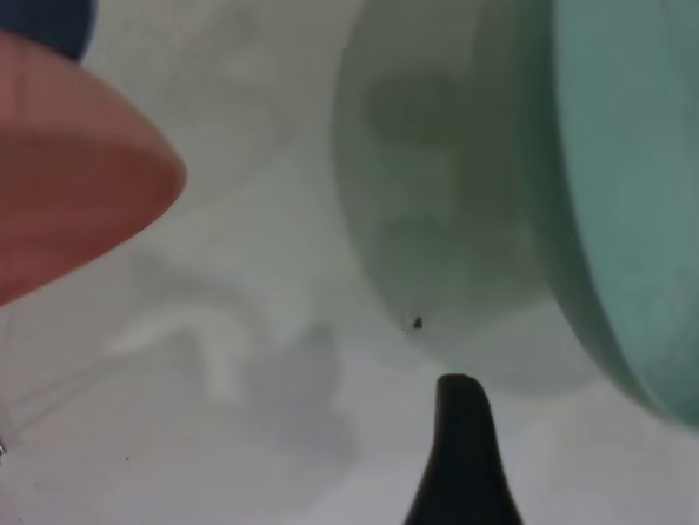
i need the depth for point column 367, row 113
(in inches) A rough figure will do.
11

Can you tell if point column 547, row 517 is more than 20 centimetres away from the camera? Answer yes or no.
Yes.

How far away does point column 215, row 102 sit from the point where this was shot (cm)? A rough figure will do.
26

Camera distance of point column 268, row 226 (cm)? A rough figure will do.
27

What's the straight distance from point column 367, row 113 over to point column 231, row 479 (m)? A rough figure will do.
0.15

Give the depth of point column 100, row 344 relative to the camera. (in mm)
242

